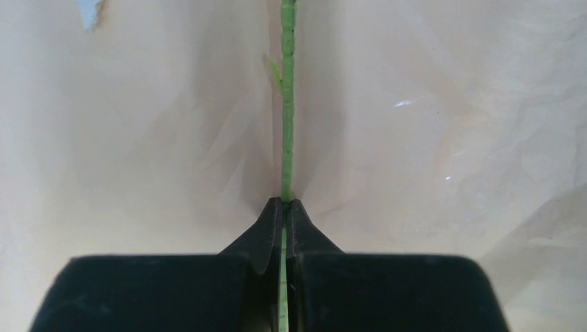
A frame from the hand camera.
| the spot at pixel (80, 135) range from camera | 5 in |
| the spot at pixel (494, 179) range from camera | 6 in |
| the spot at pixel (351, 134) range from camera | 5 in |
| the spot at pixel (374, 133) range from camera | 5 in |
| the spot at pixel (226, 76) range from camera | 5 in |
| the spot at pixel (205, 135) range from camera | 5 in |
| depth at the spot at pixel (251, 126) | 5 in |
